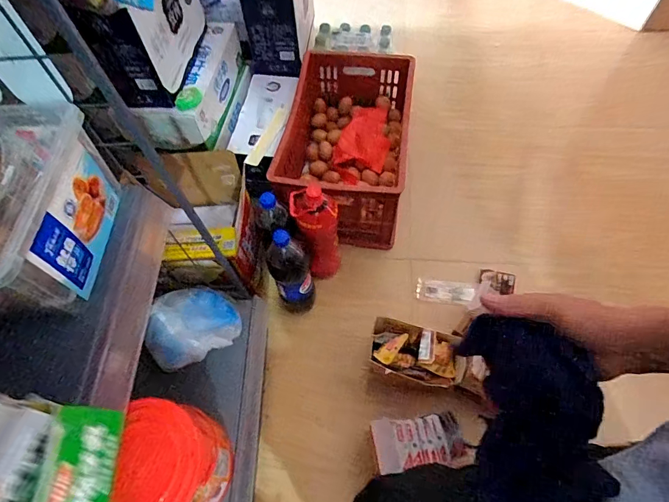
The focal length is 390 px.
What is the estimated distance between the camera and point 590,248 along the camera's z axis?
1031 mm

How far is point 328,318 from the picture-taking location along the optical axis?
0.941m

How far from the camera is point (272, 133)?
0.991 metres

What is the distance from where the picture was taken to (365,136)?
3.612 feet

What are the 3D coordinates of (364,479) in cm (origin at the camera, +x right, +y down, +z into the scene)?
(6.1, 47.0, 80.5)

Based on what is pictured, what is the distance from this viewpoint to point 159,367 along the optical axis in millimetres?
698

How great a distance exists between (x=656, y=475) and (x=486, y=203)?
0.840 meters

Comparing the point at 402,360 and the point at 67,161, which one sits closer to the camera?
the point at 67,161

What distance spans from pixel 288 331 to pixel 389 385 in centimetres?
26.2

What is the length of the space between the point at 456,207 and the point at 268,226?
57.0 centimetres

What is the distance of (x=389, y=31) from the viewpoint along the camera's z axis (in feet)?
3.426

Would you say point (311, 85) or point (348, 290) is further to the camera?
point (311, 85)

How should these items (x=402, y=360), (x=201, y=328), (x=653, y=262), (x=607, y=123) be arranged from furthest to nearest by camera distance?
1. (x=607, y=123)
2. (x=653, y=262)
3. (x=402, y=360)
4. (x=201, y=328)

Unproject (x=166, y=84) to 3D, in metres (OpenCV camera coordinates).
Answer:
(-0.334, -0.330, 0.776)

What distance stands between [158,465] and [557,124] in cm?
128.4

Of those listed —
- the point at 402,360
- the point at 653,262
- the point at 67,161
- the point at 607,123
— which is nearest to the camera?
the point at 67,161

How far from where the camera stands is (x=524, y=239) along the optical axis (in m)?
1.061

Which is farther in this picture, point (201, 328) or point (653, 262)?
point (653, 262)

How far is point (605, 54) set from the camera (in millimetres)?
1178

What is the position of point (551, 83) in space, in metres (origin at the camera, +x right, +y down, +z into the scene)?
(0.657, -0.508, 1.186)

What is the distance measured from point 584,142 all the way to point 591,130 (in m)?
0.044

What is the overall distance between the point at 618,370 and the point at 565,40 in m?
1.201

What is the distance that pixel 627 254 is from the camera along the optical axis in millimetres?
1013
